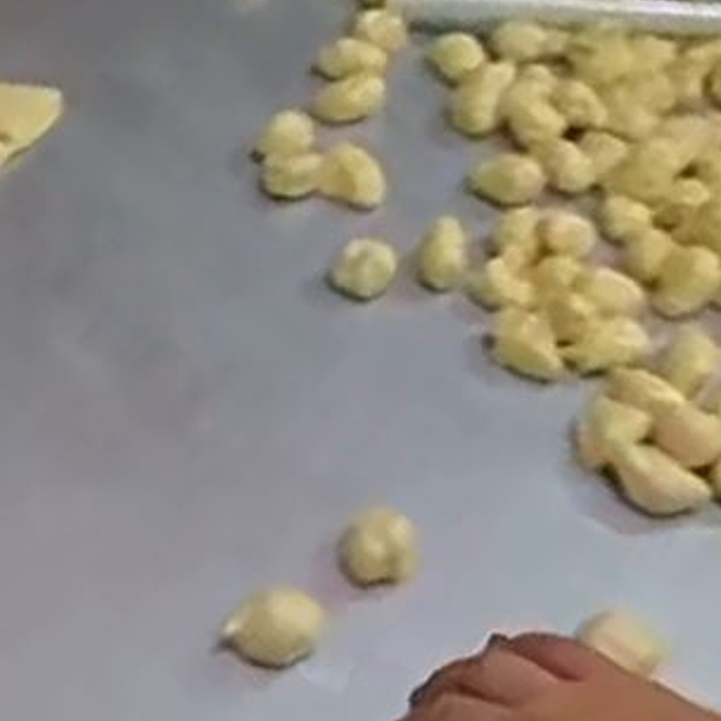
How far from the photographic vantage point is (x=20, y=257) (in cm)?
74.1

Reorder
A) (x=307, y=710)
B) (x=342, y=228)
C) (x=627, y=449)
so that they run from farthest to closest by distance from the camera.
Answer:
(x=342, y=228) > (x=627, y=449) > (x=307, y=710)

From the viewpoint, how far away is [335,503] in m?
0.666

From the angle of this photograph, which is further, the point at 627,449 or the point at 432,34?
the point at 432,34

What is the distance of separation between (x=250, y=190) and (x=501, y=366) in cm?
16.6

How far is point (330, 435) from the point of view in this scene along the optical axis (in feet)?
2.276

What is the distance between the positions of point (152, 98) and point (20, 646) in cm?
35.0

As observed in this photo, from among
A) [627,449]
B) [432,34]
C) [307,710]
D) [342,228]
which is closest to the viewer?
[307,710]

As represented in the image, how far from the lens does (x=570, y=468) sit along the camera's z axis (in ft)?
2.242

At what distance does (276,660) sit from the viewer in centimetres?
59.6

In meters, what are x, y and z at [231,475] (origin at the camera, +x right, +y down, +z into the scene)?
(-0.058, 0.051, 0.677)

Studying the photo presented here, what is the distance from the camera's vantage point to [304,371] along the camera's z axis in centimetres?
71.7

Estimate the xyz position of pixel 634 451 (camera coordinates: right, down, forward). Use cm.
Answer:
(12.3, 4.0, 67.7)

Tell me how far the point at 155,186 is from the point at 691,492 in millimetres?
314

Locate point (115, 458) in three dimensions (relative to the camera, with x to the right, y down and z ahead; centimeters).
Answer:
(-11.0, 4.3, 67.4)

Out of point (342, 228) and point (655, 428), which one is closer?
point (655, 428)

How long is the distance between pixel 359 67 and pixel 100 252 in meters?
0.200

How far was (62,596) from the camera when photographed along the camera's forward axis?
0.629m

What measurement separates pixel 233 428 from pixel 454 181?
7.76 inches

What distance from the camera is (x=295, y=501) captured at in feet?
2.188

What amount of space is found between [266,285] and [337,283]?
36mm

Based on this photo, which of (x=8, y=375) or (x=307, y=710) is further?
(x=8, y=375)

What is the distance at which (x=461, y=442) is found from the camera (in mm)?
700
